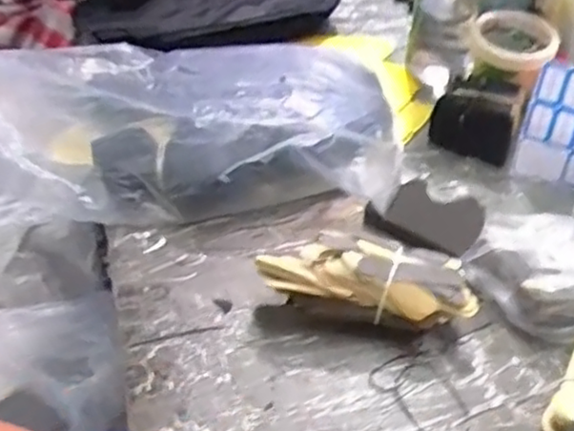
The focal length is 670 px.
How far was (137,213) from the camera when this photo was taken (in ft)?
2.043

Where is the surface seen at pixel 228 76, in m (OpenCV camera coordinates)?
(-0.057, -0.139, 0.703)

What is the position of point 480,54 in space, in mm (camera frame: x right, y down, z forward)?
(216, -178, 740)

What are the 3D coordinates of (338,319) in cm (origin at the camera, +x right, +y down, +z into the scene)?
(4.3, 8.7, 54.6)

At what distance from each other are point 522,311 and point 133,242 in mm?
340

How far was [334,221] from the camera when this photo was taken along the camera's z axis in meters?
0.639

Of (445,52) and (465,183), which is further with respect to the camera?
(445,52)

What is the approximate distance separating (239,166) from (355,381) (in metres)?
0.215

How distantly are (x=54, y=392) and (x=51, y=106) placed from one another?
12.59 inches

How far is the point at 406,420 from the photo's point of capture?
483 millimetres

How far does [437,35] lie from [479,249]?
0.305 m

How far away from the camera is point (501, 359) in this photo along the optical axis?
517mm

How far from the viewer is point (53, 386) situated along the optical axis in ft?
2.536

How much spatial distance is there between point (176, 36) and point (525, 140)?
0.394 meters

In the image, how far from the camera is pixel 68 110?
0.671 meters

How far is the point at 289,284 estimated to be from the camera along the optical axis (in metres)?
0.529

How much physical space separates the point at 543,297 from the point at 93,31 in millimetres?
557

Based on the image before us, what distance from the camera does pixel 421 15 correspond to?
0.746m

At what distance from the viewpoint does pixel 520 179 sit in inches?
26.42

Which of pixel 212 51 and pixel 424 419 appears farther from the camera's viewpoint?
pixel 212 51

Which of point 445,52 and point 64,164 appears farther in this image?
point 445,52

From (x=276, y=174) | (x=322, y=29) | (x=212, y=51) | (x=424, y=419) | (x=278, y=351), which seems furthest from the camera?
(x=322, y=29)

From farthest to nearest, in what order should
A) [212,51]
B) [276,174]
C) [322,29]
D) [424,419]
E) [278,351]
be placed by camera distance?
[322,29] → [212,51] → [276,174] → [278,351] → [424,419]
